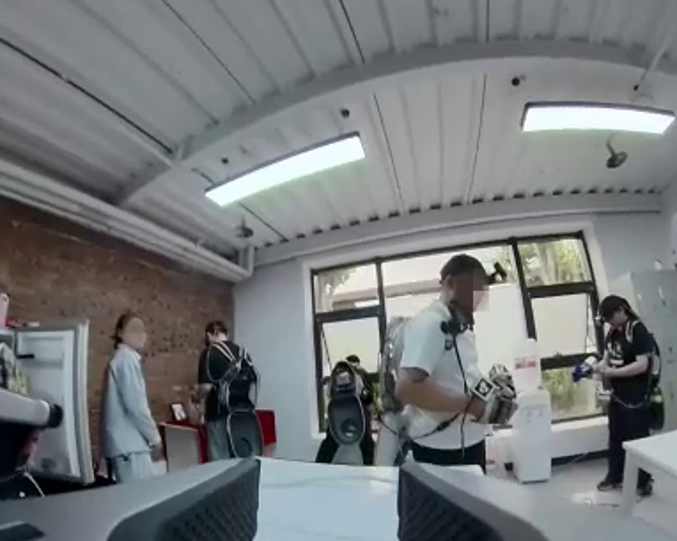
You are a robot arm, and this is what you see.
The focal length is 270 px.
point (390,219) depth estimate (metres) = 3.26
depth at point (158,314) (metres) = 2.54
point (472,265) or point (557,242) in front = point (472,265)
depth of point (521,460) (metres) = 1.77
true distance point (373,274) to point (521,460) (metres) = 2.72
